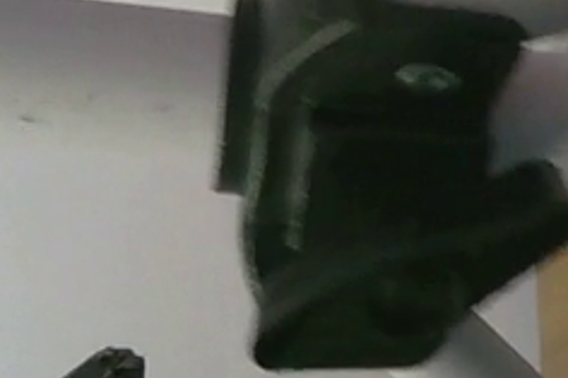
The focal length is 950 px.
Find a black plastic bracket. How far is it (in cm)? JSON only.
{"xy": [383, 227], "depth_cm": 9.6}
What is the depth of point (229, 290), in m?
0.751
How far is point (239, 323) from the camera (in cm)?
74.2
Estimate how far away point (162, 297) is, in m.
0.736
